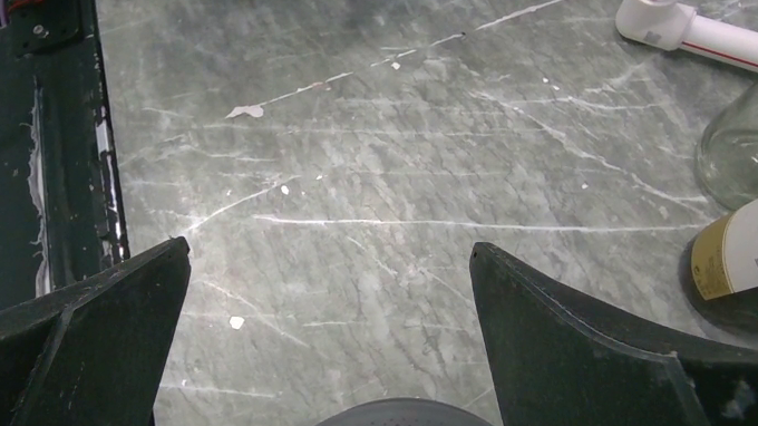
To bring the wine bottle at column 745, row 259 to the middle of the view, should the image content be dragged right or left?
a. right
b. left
b

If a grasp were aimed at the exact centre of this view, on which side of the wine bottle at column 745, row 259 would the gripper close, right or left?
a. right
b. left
b

